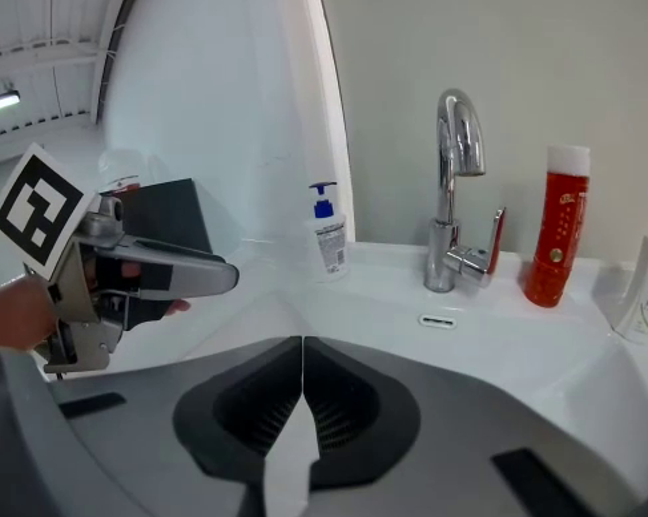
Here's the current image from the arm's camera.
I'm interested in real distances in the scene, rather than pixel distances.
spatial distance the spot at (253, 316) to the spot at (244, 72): 541 mm
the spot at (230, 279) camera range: 155 mm
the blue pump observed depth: 308 mm
